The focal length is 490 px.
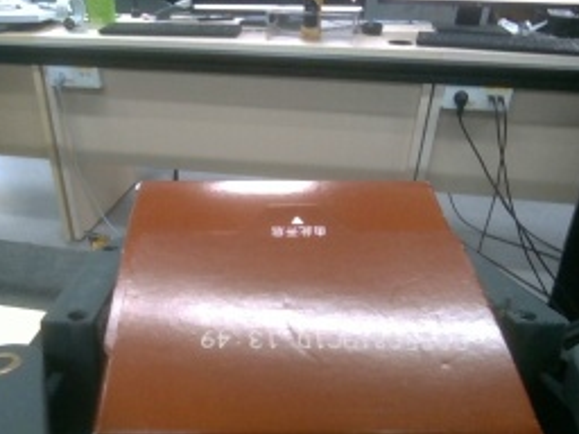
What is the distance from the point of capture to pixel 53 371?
0.229ft

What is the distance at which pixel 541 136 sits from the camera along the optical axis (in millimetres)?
1447

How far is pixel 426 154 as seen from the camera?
4.940 ft

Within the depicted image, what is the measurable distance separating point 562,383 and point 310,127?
1469 mm

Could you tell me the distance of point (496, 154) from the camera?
146.3 centimetres

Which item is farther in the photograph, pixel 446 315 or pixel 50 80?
pixel 50 80

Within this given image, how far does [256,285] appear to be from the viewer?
78mm

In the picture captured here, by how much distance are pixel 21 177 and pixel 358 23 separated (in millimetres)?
1643

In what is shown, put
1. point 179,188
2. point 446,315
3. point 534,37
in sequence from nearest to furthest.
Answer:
point 446,315 → point 179,188 → point 534,37

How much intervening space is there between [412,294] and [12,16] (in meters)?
1.785

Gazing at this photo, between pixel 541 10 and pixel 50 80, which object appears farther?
pixel 541 10

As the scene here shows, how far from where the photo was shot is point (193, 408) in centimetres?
6.2

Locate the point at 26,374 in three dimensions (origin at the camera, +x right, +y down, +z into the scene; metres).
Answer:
(-0.036, 0.022, 0.063)

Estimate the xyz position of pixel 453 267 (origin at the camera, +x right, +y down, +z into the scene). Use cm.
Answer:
(2.7, 0.8, 8.4)

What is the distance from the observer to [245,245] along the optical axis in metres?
0.085

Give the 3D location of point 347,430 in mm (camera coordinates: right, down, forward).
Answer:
(7, 27, 61)

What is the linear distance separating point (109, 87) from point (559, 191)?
4.518 ft

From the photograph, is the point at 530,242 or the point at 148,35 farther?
the point at 530,242

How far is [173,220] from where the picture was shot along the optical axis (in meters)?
0.089

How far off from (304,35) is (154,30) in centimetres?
44.4

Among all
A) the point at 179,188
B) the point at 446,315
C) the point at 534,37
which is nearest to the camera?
the point at 446,315

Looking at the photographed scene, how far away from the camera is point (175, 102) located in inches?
58.88
